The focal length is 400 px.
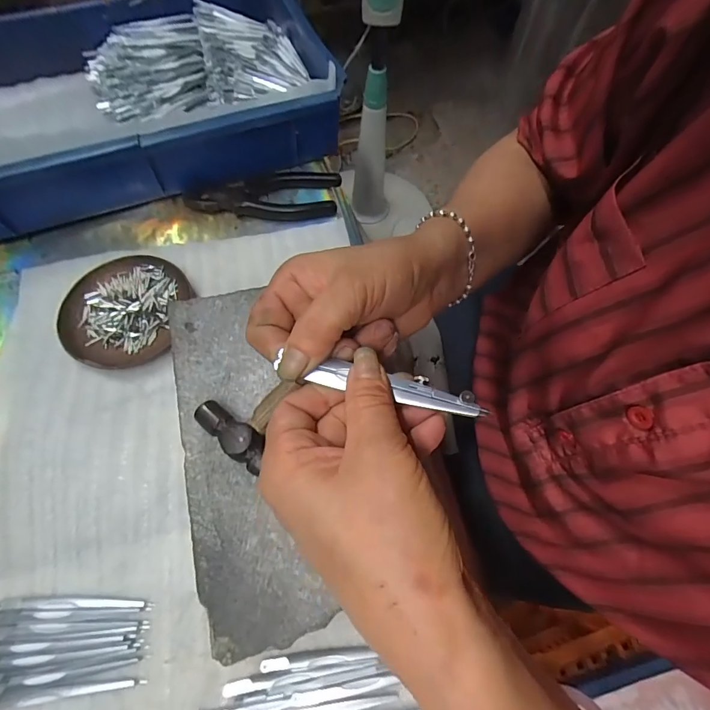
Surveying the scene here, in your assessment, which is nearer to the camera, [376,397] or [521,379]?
[376,397]

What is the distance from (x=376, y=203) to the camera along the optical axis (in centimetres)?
113.8

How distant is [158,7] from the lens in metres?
0.515

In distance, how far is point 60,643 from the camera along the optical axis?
27.1 centimetres

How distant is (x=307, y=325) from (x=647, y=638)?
246 millimetres

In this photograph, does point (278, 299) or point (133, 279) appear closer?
point (278, 299)

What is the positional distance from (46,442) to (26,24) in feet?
1.745

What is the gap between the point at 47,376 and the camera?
1.116 ft

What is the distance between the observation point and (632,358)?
0.676 feet

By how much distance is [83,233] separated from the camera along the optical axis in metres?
0.430

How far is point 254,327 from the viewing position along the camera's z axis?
216 mm

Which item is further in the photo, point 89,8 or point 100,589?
point 89,8

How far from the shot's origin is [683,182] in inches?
7.37

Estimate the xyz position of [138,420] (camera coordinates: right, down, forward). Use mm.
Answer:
(-181, 55, 333)

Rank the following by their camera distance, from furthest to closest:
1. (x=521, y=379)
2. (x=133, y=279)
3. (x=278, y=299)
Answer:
1. (x=133, y=279)
2. (x=521, y=379)
3. (x=278, y=299)

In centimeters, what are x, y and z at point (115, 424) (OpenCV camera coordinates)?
(-19.7, 5.8, 32.9)

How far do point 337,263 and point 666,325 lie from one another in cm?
16.2

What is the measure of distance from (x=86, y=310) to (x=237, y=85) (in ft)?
0.979

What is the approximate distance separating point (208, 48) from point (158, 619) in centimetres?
60.8

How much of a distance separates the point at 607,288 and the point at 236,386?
0.246 meters

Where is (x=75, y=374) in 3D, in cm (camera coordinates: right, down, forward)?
(-24.1, 1.7, 34.4)

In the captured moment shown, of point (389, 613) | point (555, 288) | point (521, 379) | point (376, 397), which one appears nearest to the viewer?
point (389, 613)

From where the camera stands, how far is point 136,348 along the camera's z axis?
0.361 m
